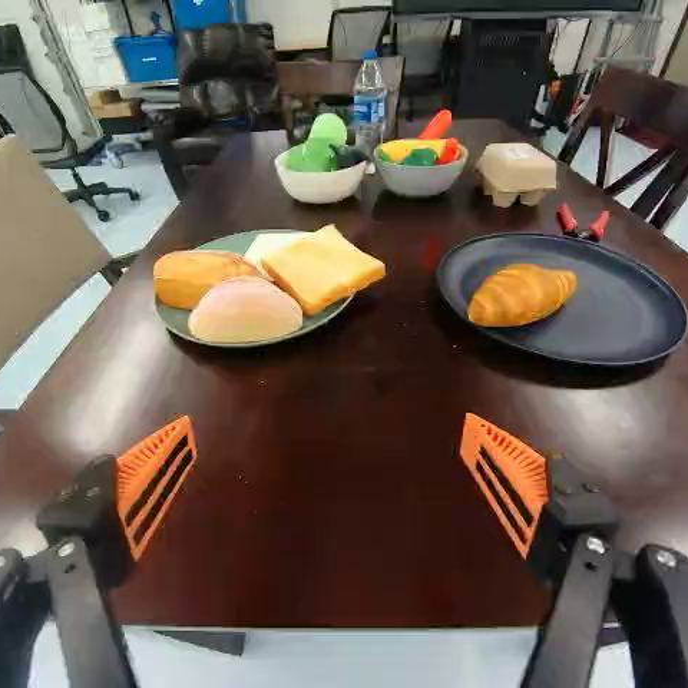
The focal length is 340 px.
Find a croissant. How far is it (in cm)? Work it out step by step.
Position in the image: (523, 294)
Edge pixels: (521, 264), (521, 326)
Apparent size = 326 - 264 = 62 px
Real size ≈ 6.7 cm
Distance from the camera = focal length × real size / apparent size = 340 × 6.7 / 62 = 36.7 cm
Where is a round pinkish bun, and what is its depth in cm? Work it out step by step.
Position in the image: (245, 311)
Edge pixels: (192, 310), (300, 310)
Apparent size = 300 - 192 = 108 px
Real size ≈ 10.5 cm
Distance from the camera = focal length × real size / apparent size = 340 × 10.5 / 108 = 33.1 cm
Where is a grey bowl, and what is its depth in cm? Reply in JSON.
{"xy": [420, 181], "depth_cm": 57.9}
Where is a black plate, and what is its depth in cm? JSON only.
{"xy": [642, 336], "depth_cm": 34.0}
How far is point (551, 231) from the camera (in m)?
0.515
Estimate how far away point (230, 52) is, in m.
2.222
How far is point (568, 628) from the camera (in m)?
0.084
